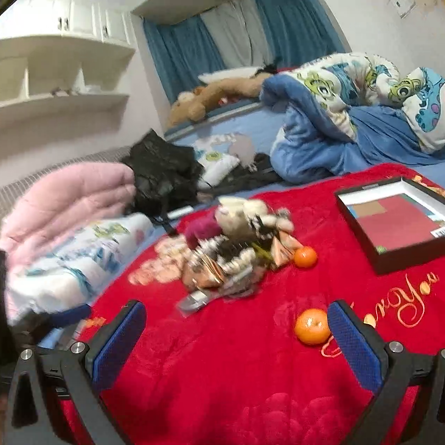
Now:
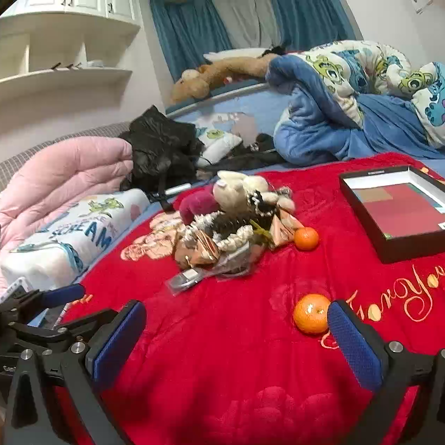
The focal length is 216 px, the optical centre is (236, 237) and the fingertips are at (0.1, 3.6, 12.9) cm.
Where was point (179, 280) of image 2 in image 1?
[188, 301]
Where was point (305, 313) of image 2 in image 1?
[306, 326]
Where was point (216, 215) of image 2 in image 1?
[220, 241]
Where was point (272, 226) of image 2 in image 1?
[273, 247]
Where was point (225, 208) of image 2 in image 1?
[228, 233]
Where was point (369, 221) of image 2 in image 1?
[363, 236]
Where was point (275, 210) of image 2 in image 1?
[274, 232]
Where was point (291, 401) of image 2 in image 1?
[296, 405]
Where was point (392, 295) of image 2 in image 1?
[386, 305]
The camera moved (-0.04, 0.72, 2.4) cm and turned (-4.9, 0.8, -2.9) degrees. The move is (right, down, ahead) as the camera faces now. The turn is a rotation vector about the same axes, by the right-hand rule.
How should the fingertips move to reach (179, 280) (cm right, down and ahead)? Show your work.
Match in image 1: (188, 301)
Lens distortion: small
With the camera's turn undone = (188, 301) rotated by (4.9, -0.8, 2.9) degrees = (183, 279)
Shift in x = 183 - 179 = 4 px, too small to triangulate
Depth ≈ 30.8 cm
Right of the camera ≈ -8.4 cm
Down from the camera ≈ 6.3 cm
From the fingertips = (right, down, depth) - fingertips = (-8.4, 6.3, 30.8) - (0.1, 3.6, 12.9) = (-8.5, 2.7, 17.9) cm
Is that point where the fingertips would close? no
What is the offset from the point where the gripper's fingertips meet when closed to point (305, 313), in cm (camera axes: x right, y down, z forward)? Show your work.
Match in image 1: (306, 326)
Lens distortion: too large to triangulate
Depth ≈ 18.7 cm
Right of the camera ≈ 6.6 cm
Down from the camera ≈ 7.1 cm
From the fingertips = (right, down, depth) - fingertips = (6.6, 7.1, 18.7) - (0.1, 3.6, 12.9) = (6.5, 3.5, 5.8) cm
Is that point where the fingertips would close? no
